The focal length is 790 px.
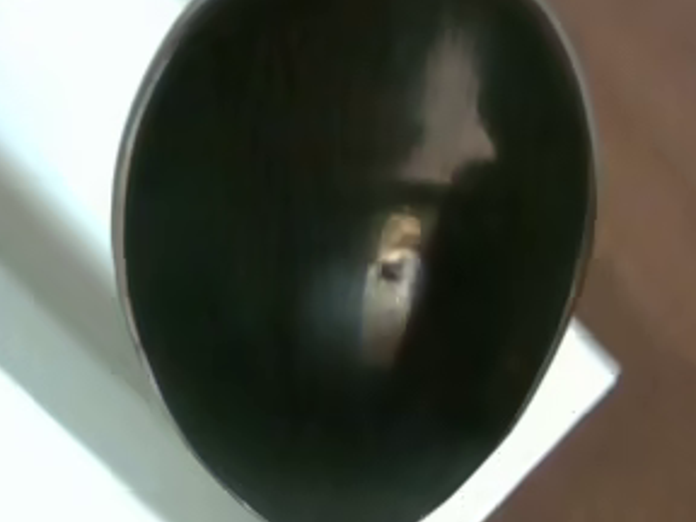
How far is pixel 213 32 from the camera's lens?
0.275 ft

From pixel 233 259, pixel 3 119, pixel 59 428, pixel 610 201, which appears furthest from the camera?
pixel 610 201

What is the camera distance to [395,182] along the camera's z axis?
8.7cm

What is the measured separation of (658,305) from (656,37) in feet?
0.31

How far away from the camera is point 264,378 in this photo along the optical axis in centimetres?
8.3

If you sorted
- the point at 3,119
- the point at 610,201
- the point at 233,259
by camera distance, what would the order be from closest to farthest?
the point at 233,259
the point at 3,119
the point at 610,201

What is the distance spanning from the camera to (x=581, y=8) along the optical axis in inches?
10.84

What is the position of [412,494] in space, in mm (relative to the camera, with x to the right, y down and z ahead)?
(7, 26, 87)

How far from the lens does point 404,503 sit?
8.7 cm

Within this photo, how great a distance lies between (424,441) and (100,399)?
15.7cm

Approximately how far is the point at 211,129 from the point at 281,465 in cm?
3.7

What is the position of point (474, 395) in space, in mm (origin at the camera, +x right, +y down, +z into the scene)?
(14, 15, 89)

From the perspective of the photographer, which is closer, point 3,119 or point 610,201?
point 3,119

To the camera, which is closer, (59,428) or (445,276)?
(445,276)

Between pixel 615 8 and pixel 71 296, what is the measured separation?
206mm

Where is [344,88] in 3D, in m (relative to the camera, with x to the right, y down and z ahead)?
(0.000, -0.019, 0.086)

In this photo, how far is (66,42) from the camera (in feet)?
0.78

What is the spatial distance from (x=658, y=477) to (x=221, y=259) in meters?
0.25

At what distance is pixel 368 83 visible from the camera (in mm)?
87

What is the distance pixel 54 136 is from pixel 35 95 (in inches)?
0.52

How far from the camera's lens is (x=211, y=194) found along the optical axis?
0.271 ft

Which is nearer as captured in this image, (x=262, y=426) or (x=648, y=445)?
(x=262, y=426)

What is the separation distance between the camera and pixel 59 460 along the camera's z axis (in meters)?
0.23
